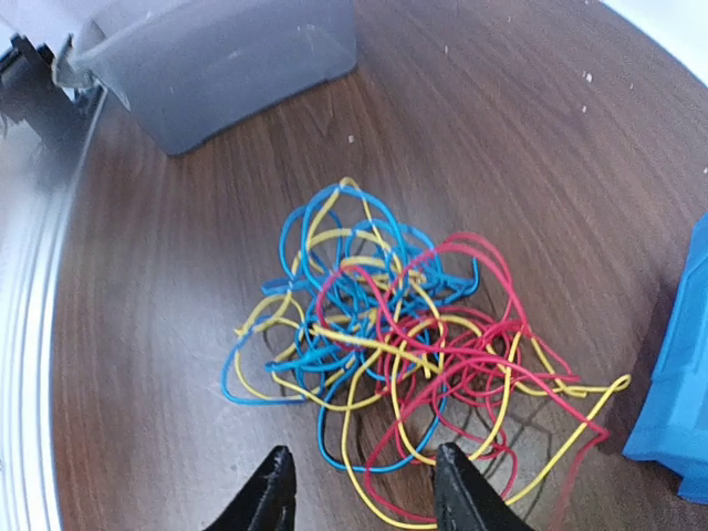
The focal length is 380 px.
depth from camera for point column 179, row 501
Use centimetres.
16.9cm
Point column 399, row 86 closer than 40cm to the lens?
yes
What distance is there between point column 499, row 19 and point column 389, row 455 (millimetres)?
431mm
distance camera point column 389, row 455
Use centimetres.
17.1cm
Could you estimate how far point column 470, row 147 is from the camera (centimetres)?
25.4cm
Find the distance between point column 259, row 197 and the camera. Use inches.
10.3in
